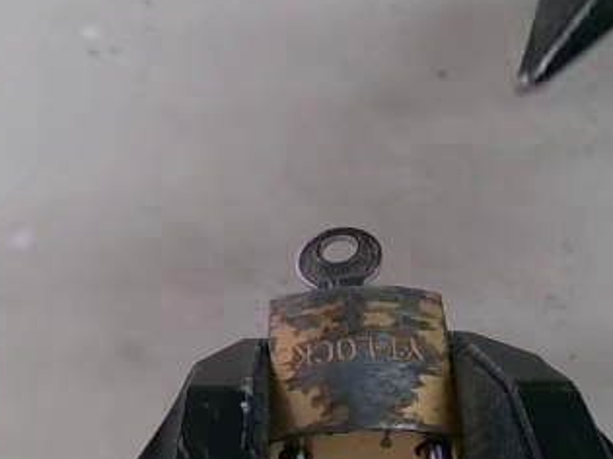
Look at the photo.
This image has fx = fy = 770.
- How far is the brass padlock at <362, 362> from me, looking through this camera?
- Estimated at 3.5 in.
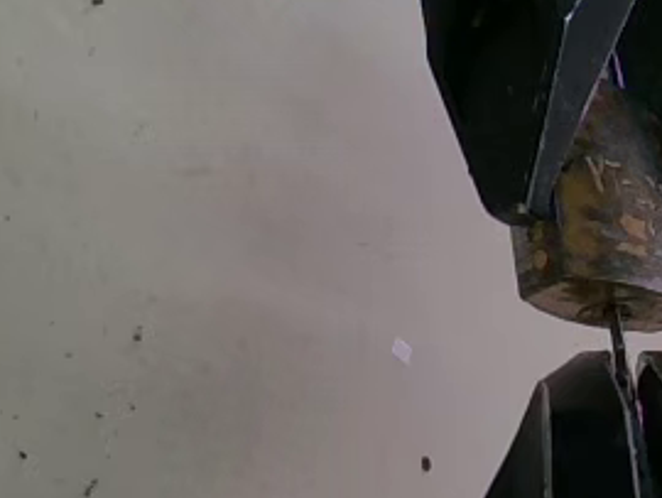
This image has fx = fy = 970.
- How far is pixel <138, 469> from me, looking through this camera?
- Estimated at 6.5 in.
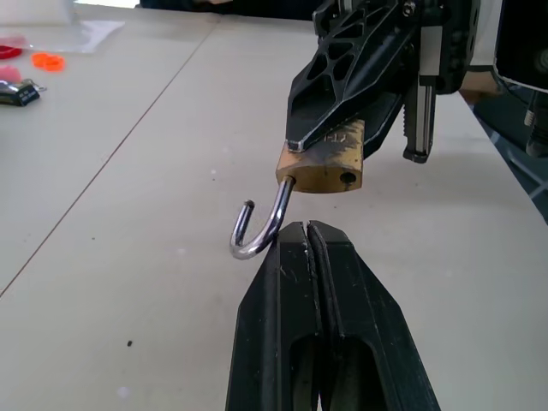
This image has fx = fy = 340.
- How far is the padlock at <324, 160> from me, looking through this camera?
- Estimated at 3.8 in.
